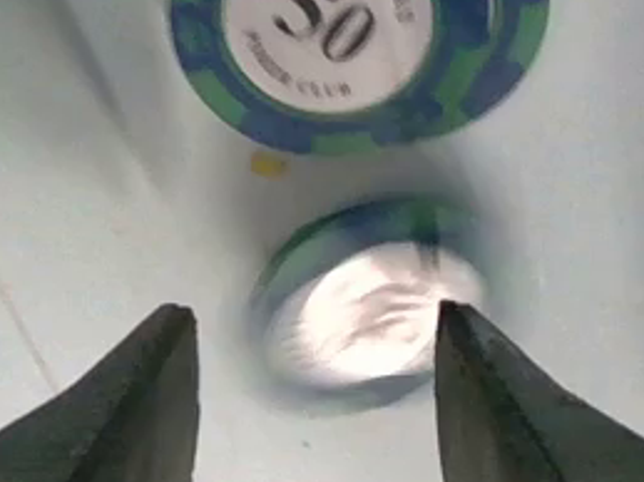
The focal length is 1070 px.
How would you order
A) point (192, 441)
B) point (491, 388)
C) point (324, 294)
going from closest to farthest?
1. point (491, 388)
2. point (192, 441)
3. point (324, 294)

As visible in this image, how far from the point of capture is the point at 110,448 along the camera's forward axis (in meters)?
0.09

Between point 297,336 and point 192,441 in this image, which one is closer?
point 192,441

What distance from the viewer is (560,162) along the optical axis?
0.497 ft

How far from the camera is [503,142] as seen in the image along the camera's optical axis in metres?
0.15

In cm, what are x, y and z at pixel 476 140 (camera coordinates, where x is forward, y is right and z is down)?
(15.0, 2.2, -1.4)

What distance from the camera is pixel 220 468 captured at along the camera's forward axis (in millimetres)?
195

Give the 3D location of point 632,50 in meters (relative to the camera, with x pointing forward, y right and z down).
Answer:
(0.140, 0.041, -0.025)

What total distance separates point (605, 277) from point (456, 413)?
1.78 inches

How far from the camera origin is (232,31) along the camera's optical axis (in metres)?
0.13

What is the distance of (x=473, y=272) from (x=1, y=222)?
72mm

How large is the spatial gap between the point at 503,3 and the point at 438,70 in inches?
0.46

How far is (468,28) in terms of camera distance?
0.433ft

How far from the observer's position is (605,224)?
0.16 meters

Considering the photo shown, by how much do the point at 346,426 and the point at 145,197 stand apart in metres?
0.06

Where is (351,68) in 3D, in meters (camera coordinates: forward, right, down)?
(0.136, 0.004, -0.022)

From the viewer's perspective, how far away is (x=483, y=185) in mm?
154

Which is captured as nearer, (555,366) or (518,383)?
(518,383)

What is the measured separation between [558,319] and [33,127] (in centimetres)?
8.5

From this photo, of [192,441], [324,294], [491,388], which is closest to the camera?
[491,388]

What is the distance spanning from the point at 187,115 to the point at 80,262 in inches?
1.28

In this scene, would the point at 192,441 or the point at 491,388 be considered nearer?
the point at 491,388

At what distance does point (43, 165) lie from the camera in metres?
0.15
